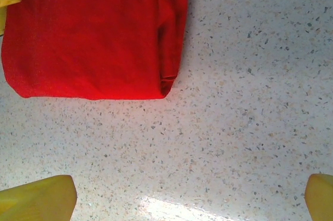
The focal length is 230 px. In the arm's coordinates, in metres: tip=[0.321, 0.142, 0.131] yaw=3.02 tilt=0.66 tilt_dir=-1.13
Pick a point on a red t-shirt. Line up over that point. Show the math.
Red t-shirt: at (91, 28)
Going straight down, the gripper lands at: (241, 151)
Error right in the picture ≈ -0.134 m
Error up in the picture ≈ 0.120 m
Picture right, in the arm's axes = (cos(yaw), sin(yaw)) = (cos(3.02), sin(3.02)) = (-0.993, 0.121)
Picture up, in the arm's axes = (-sin(yaw), cos(yaw)) = (-0.121, -0.993)
Move = error right · picture right + error up · picture up = -0.134 · (-0.993, 0.121) + 0.120 · (-0.121, -0.993) = (0.119, -0.135) m
New position = tip + move = (0.321, 0.142) + (0.119, -0.135) = (0.440, 0.007) m
Distance to move = √(0.119² + (-0.135)²) = 0.180 m
Already lined up (within 0.02 m)? 0.180 ≥ 0.02, so no
